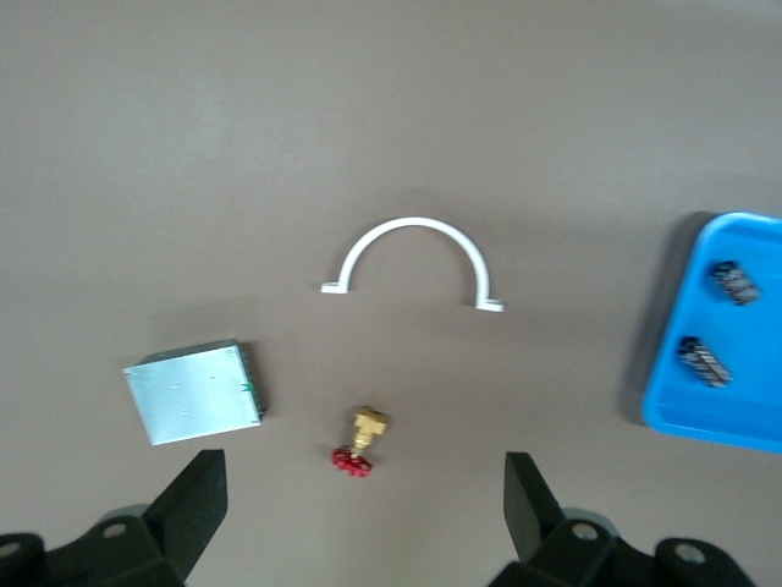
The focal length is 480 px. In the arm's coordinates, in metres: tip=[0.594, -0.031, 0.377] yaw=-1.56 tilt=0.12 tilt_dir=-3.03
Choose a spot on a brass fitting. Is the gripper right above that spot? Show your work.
Brass fitting: pixel (370, 422)
Going straight down, the gripper lands at: (382, 285)
Offset right in the picture: about -0.016 m
Offset up in the picture: about -0.162 m
Picture right, in the arm's axes = (cos(yaw), sin(yaw)) = (cos(-1.56), sin(-1.56)) = (0.011, -1.000)
Picture up, in the arm's axes = (-sin(yaw), cos(yaw)) = (1.000, 0.011)
Move = offset right * picture right + offset up * picture up = -0.016 * (0.011, -1.000) + (-0.162) * (1.000, 0.011) = (-0.162, 0.014) m
New position = tip + move = (0.594, -0.031) + (-0.162, 0.014) = (0.432, -0.017) m
Distance to move = sqrt((-0.162)^2 + 0.014^2) = 0.163 m
Lined up (within 0.02 m)? 0.163 >= 0.02, so no
